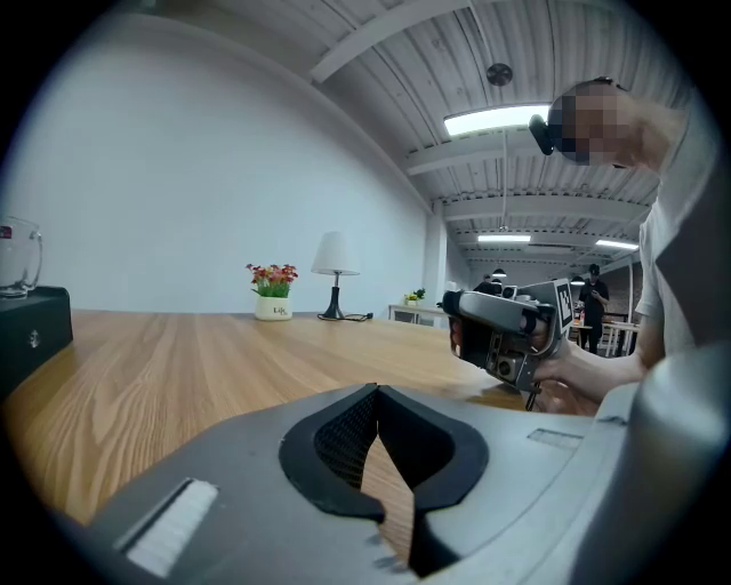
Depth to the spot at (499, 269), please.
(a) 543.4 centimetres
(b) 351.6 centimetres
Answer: b
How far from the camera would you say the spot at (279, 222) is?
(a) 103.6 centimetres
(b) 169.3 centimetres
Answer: a
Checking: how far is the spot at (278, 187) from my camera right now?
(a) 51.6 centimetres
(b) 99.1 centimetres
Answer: b
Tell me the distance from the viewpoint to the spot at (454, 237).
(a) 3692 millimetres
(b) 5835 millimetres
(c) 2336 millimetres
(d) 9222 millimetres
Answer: a
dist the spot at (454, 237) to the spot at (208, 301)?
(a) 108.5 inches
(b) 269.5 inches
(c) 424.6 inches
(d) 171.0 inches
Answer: d
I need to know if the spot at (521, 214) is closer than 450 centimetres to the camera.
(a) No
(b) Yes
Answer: b
